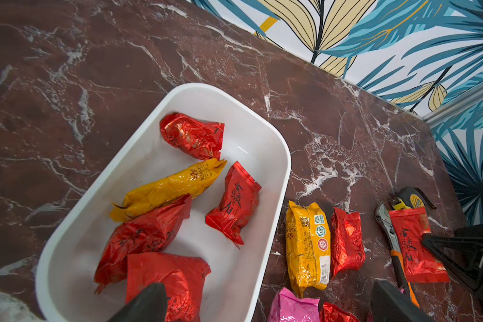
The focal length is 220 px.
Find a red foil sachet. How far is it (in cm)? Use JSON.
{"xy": [196, 137], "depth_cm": 27.2}
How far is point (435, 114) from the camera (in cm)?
77.6
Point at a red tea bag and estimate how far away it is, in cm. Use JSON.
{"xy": [228, 218], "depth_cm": 23.9}
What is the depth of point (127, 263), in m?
0.169
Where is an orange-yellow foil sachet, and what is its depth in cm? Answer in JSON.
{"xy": [189, 181], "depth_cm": 21.4}
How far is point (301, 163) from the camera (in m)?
0.388
